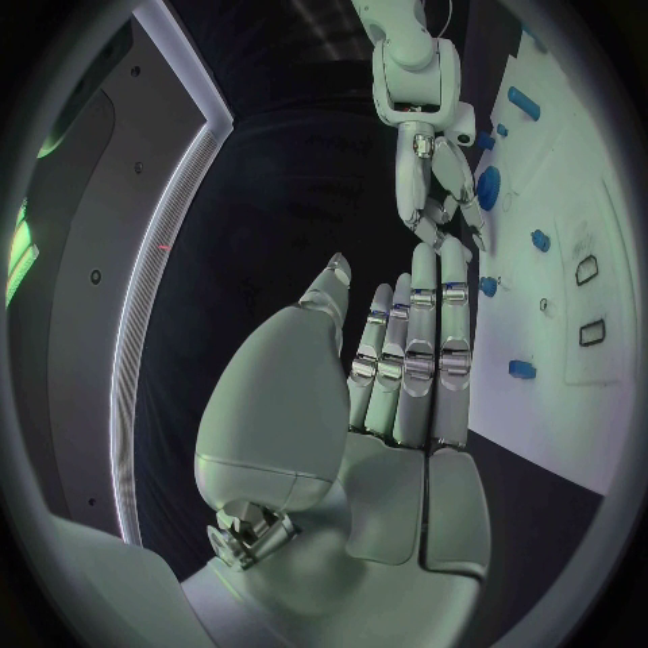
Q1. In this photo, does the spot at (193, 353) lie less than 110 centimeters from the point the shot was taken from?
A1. yep

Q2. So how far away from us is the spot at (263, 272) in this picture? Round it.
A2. approximately 78 centimeters

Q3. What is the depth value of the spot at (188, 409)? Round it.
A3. approximately 78 centimeters

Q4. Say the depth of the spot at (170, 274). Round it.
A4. approximately 94 centimeters

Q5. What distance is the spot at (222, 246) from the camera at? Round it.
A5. approximately 86 centimeters

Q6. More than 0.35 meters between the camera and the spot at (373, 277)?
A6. yep

